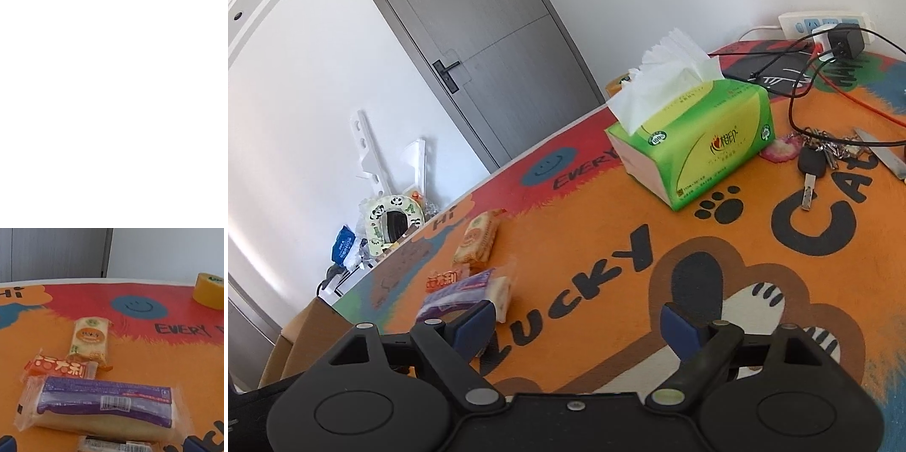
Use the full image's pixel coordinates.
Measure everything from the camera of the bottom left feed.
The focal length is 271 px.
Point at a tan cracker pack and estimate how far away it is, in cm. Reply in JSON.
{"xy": [91, 341], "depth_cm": 28.0}
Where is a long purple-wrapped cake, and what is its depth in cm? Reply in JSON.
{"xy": [104, 409], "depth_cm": 19.4}
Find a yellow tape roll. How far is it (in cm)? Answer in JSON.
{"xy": [213, 295], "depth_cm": 45.9}
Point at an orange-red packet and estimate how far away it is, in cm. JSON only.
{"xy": [60, 367], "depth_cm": 24.0}
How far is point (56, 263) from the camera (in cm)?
176.0
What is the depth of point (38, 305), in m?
0.387
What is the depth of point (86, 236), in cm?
170.3
